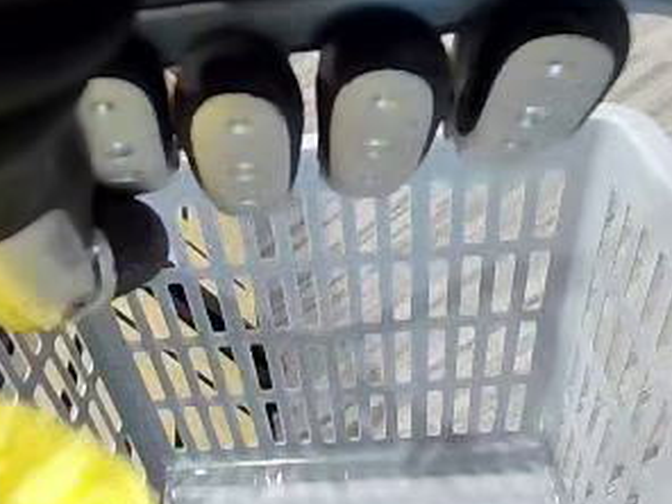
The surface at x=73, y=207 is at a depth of 3.3 in.
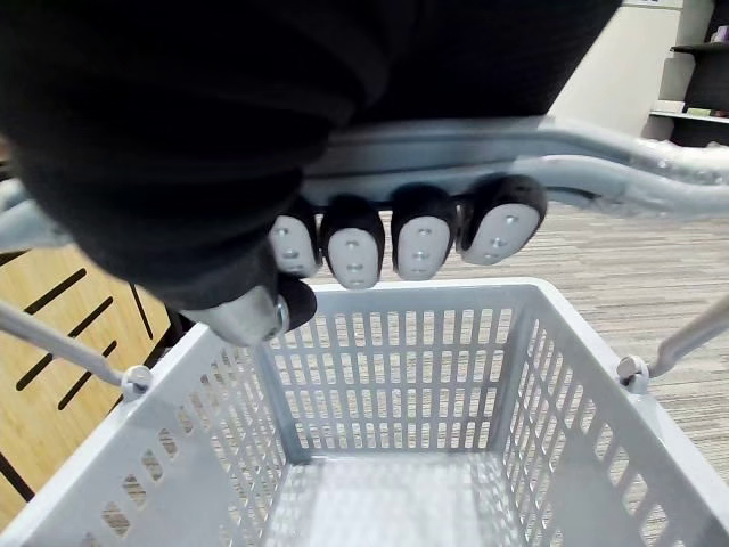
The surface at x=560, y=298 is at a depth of 10.3 in.
